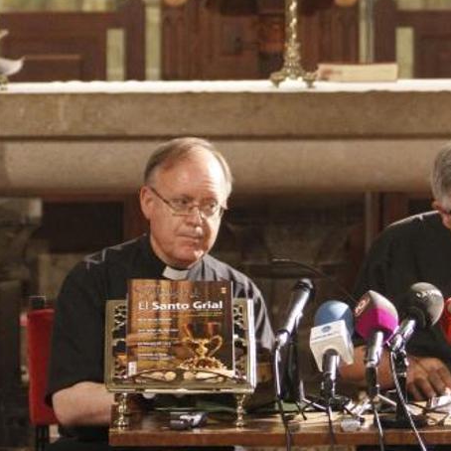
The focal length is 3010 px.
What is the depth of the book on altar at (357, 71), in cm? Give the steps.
Opposite edges: (316, 73), (398, 72)
Physical size across the line of sight ≈ 28.8 cm
Apparent size = sqrt((398 - 316)^2 + (73 - 72)^2) = 82 px
Depth = focal length * physical size / apparent size = 3010 * 28.8 / 82 = 1057.2 cm
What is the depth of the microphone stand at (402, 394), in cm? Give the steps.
Opposite edges: (403, 351), (402, 428)
Physical size across the line of sight ≈ 15.4 cm
Apparent size = sqrt((403 - 402)^2 + (428 - 351)^2) = 77 px
Depth = focal length * physical size / apparent size = 3010 * 15.4 / 77 = 602.0 cm
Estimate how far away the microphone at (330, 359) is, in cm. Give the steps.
Opposite edges: (331, 300), (333, 408)
Physical size across the line of sight ≈ 21.4 cm
Apparent size = sqrt((333 - 331)^2 + (408 - 300)^2) = 108 px
Depth = focal length * physical size / apparent size = 3010 * 21.4 / 108 = 596.4 cm
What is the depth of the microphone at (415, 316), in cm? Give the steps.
Opposite edges: (427, 282), (405, 350)
Physical size across the line of sight ≈ 14.5 cm
Apparent size = sqrt((427 - 405)^2 + (350 - 282)^2) = 71 px
Depth = focal length * physical size / apparent size = 3010 * 14.5 / 71 = 614.7 cm
